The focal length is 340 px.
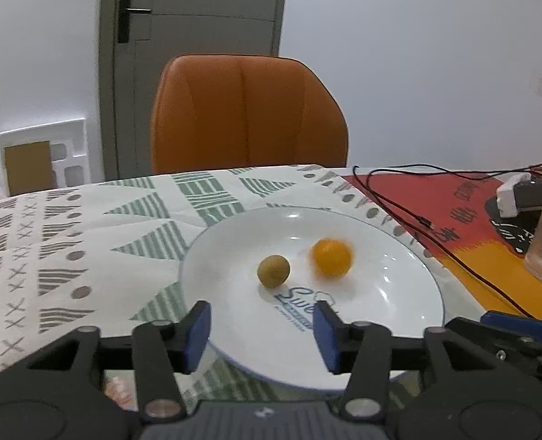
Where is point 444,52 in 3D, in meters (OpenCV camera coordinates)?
(0.486, -0.470, 0.786)

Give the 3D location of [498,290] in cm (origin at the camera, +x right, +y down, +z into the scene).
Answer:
(25.2, 7.6, 31.1)

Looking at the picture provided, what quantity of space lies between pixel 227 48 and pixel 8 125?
1.111m

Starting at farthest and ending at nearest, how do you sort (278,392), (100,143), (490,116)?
(100,143) > (490,116) > (278,392)

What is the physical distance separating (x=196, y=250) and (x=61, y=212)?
20.7cm

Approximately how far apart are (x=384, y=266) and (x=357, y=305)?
0.159 ft

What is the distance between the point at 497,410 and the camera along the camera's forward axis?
1.94 inches

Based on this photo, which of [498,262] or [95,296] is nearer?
[95,296]

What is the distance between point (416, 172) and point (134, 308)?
0.565m

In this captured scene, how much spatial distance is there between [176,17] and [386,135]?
1.058 metres

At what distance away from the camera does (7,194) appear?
1.257 m

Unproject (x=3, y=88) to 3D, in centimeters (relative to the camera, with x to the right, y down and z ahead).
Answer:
(-119.2, -60.1, 109.5)

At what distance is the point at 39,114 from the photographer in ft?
4.073

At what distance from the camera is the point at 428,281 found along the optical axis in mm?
262

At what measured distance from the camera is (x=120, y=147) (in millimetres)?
1498

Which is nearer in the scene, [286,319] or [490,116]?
[286,319]

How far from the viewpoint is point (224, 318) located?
23.9cm

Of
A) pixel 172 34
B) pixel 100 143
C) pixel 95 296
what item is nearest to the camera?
pixel 95 296

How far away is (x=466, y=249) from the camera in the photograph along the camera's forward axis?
0.390 meters

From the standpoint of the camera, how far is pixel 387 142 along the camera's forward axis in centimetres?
107.6

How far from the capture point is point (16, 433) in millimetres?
40

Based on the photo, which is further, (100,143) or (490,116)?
(100,143)
